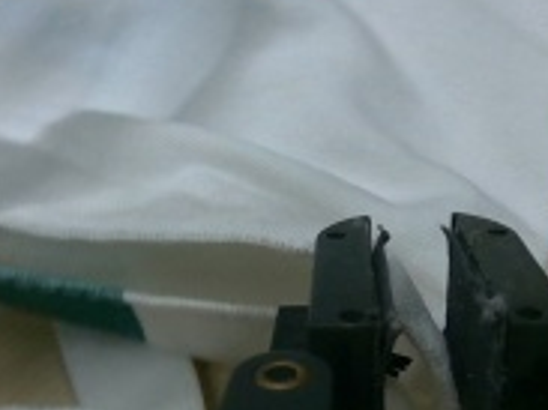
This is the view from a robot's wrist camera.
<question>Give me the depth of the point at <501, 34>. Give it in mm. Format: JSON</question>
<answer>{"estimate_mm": 192}</answer>
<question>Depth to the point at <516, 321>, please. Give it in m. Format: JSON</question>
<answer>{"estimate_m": 0.071}</answer>
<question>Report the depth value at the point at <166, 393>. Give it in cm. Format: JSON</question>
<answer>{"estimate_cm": 12.6}</answer>
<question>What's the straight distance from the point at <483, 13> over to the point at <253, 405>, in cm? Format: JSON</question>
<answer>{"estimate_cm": 16.7}</answer>
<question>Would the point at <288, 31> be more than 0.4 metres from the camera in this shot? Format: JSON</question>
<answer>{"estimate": false}</answer>
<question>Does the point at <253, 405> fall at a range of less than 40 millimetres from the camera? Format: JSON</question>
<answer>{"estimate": false}</answer>
